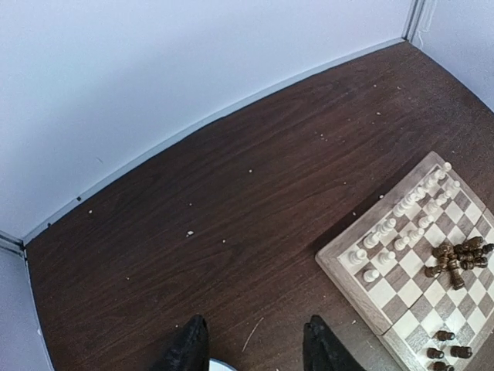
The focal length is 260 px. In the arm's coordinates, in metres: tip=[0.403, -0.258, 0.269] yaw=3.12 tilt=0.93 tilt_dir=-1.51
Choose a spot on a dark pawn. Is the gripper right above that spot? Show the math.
Dark pawn: at (433, 353)
Where the gripper would land: (276, 324)
Gap right in the picture ≈ 0.210 m
Gap up in the picture ≈ -0.064 m
Picture right, in the arm's axes = (cos(yaw), sin(yaw)) = (cos(3.12), sin(3.12)) = (-1.000, 0.022)
Picture up, in the arm's axes = (-sin(yaw), cos(yaw)) = (-0.022, -1.000)
Move = gap right * picture right + gap up * picture up = 0.210 * (-1.000, 0.022) + (-0.064) * (-0.022, -1.000) = (-0.209, 0.069) m
Target = tip + move = (0.403, -0.258) + (-0.209, 0.069) = (0.194, -0.189) m
Distance to move = sqrt((-0.209)^2 + 0.069^2) = 0.220 m
Lined up (within 0.02 m)? 0.220 >= 0.02, so no
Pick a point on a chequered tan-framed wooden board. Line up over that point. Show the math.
Chequered tan-framed wooden board: at (405, 305)
Where the gripper would land: (276, 324)
Gap right in the picture ≈ 0.175 m
Gap up in the picture ≈ 0.010 m
Picture right, in the arm's axes = (cos(yaw), sin(yaw)) = (cos(3.12), sin(3.12)) = (-1.000, 0.022)
Picture up, in the arm's axes = (-sin(yaw), cos(yaw)) = (-0.022, -1.000)
Move = gap right * picture right + gap up * picture up = 0.175 * (-1.000, 0.022) + 0.010 * (-0.022, -1.000) = (-0.175, -0.006) m
Target = tip + move = (0.403, -0.258) + (-0.175, -0.006) = (0.228, -0.264) m
Distance to move = sqrt((-0.175)^2 + (-0.006)^2) = 0.175 m
Lined up to begin with (within 0.02 m)? 0.175 >= 0.02, so no
